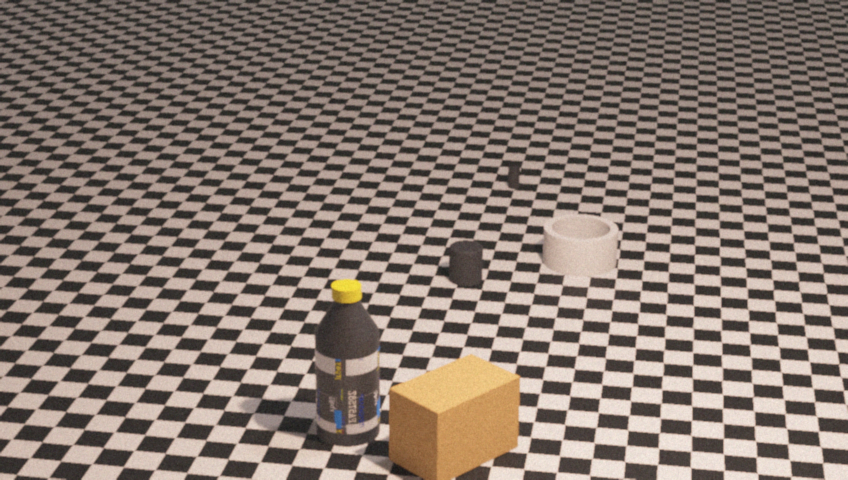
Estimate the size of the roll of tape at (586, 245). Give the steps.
Physical span ≈ 9.3 cm
Opposite edges: (543, 245), (616, 245)
Span in pixels = 616 - 543 = 73 px
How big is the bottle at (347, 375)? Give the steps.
Physical span ≈ 17.4 cm
Opposite edges: (347, 279), (347, 446)
Span in pixels = 446 - 279 = 167 px
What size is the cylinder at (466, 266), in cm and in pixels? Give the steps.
Physical span ≈ 5.7 cm
Opposite edges: (466, 240), (466, 285)
Span in pixels = 285 - 240 = 45 px
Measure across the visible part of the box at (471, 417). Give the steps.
Physical span ≈ 13.4 cm
Opposite edges: (389, 417), (518, 417)
Span in pixels = 518 - 389 = 129 px
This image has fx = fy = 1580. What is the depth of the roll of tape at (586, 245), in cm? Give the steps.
Depth = focal length · physical span / span in pixels = 1580 · 9.3 / 73 = 201.3 cm
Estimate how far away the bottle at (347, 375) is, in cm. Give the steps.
Depth = focal length · physical span / span in pixels = 1580 · 17.4 / 167 = 164.6 cm
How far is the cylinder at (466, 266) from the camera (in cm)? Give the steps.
Depth = focal length · physical span / span in pixels = 1580 · 5.7 / 45 = 200.1 cm
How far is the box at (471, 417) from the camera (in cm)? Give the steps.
Depth = focal length · physical span / span in pixels = 1580 · 13.4 / 129 = 164.1 cm
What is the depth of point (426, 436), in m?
1.54
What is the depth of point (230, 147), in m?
2.49
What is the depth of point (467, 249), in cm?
198.9
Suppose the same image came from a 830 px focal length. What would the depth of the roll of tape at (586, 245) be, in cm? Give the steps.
Depth = focal length · physical span / span in pixels = 830 · 9.3 / 73 = 105.7 cm
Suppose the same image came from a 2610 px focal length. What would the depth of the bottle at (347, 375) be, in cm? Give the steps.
Depth = focal length · physical span / span in pixels = 2610 · 17.4 / 167 = 271.9 cm
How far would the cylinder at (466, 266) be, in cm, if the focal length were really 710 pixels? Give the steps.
Depth = focal length · physical span / span in pixels = 710 · 5.7 / 45 = 89.9 cm
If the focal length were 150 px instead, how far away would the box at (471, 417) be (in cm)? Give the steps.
Depth = focal length · physical span / span in pixels = 150 · 13.4 / 129 = 15.6 cm
